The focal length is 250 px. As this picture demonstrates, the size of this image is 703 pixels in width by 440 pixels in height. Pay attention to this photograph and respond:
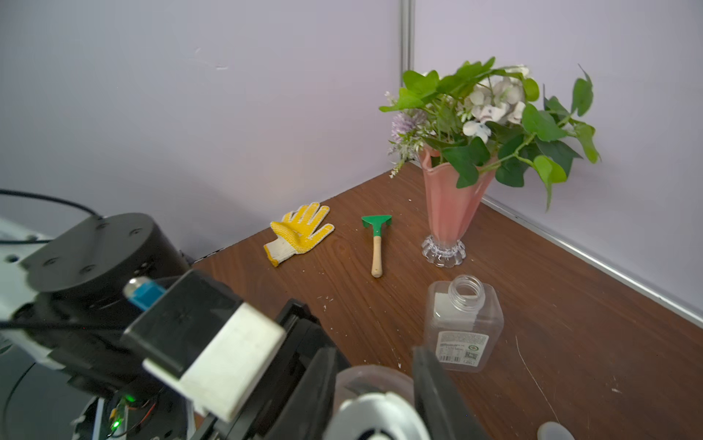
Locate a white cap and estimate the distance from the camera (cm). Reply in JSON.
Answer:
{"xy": [374, 415], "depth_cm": 7.3}

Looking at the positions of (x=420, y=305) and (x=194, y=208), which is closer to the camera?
(x=420, y=305)

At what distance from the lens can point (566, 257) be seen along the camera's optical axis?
523 mm

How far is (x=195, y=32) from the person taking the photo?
456 mm

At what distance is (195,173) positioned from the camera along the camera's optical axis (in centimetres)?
56.2

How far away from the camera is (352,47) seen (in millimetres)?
617

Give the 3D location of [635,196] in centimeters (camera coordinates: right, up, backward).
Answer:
(45.1, 4.0, -40.8)

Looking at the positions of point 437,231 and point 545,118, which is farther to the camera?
point 437,231

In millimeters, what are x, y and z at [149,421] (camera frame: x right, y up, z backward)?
(-308, -266, -354)

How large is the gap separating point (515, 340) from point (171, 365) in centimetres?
47.2

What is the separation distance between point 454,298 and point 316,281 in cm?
30.8

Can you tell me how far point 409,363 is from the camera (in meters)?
0.394

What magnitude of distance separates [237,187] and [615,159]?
30.50 inches

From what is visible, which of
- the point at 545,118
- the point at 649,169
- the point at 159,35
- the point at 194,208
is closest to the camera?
the point at 545,118

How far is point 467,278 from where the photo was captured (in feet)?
1.016

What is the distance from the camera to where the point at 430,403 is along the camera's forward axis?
0.230 ft

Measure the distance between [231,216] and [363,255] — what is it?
37.2 centimetres

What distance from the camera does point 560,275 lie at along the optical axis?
49.3 centimetres

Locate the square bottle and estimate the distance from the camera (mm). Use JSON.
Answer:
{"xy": [462, 327], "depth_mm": 299}
